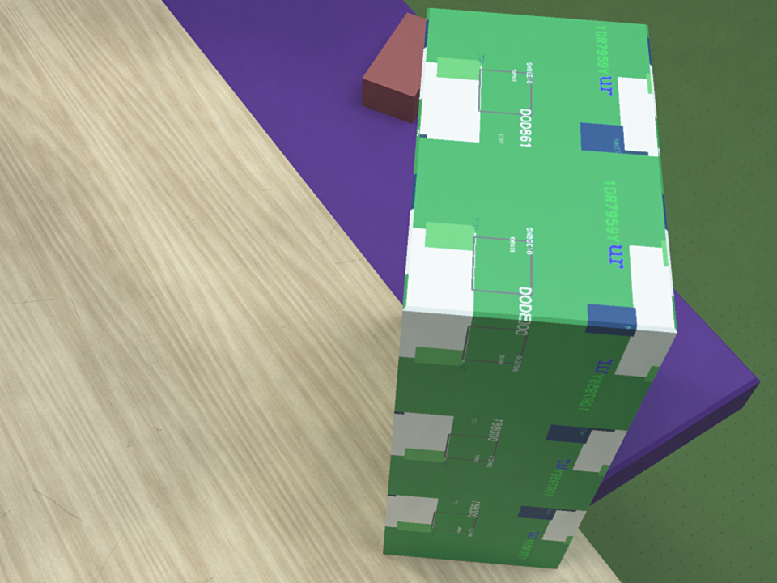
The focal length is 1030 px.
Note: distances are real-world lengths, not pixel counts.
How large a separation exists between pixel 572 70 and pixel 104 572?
230 mm

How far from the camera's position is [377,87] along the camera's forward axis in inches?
18.62

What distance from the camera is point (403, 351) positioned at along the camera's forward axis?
24.5cm

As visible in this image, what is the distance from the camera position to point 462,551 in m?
0.354

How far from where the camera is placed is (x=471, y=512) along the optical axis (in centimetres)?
32.4

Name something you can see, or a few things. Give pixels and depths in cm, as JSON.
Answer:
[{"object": "box", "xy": [525, 283], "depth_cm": 23.4}]

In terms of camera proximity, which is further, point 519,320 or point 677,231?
point 677,231

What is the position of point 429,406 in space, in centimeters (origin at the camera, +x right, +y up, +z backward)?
(1.1, -3.0, -26.7)

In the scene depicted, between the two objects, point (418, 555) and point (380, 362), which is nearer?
point (418, 555)

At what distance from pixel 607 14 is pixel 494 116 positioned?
1.566 metres

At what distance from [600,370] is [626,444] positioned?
15.8 centimetres

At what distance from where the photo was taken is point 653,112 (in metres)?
0.265

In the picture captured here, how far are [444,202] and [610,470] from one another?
180 millimetres

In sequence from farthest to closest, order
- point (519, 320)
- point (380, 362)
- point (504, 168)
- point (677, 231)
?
point (677, 231) → point (380, 362) → point (504, 168) → point (519, 320)

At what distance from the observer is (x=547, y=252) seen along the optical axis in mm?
239

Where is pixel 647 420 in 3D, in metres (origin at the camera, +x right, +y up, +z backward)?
(0.101, -0.050, -0.399)

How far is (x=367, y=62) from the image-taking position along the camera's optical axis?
503 mm

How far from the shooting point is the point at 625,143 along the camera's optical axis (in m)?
0.259
